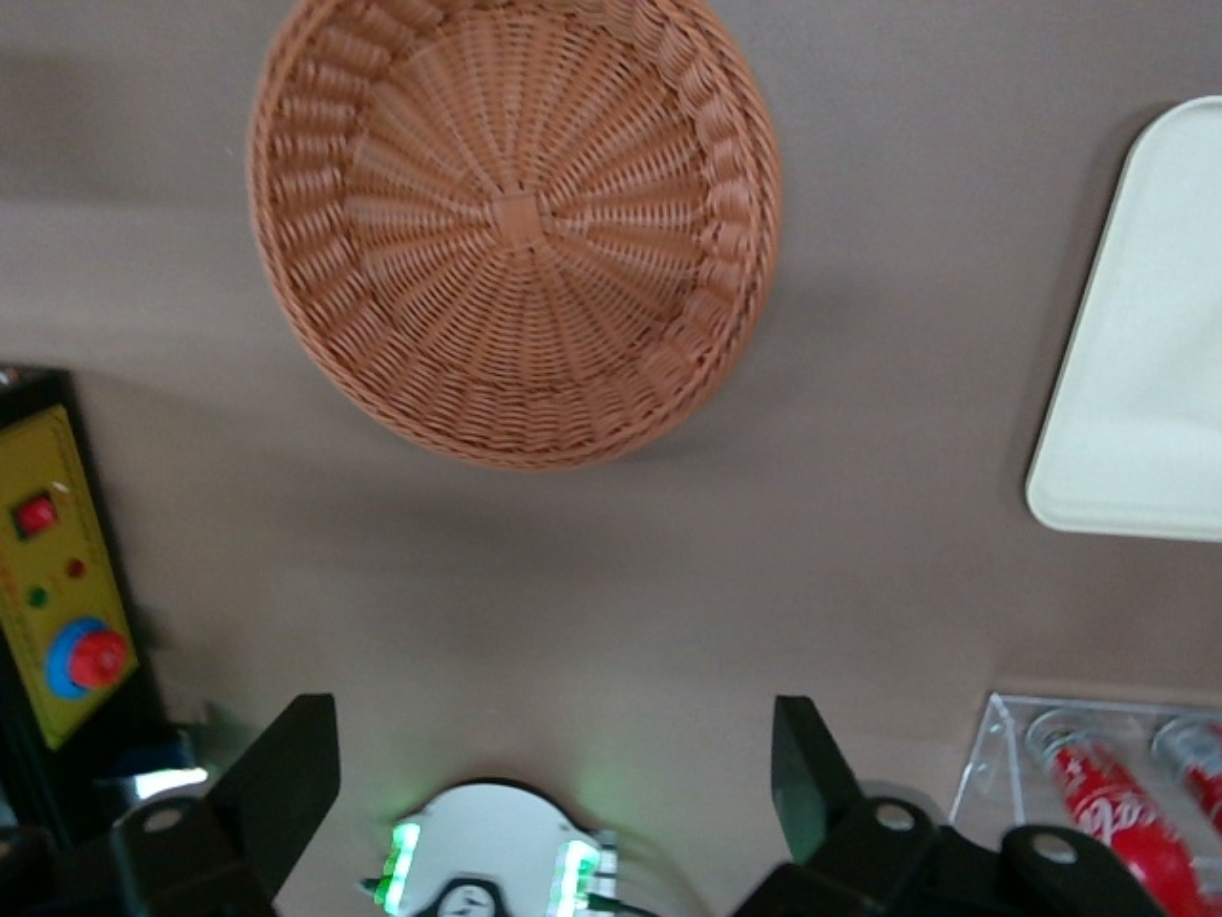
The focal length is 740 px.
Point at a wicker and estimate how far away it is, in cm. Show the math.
Pixel: (516, 199)
Endpoints: (258, 234), (778, 234)
Apparent size = 778 - 258 = 520 px
Actual size: about 28.9 cm
Depth = focal length * actual size / apparent size = 740 * 28.9 / 520 = 41.1 cm
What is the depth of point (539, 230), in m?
0.445
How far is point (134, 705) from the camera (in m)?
0.618
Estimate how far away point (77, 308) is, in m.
0.501
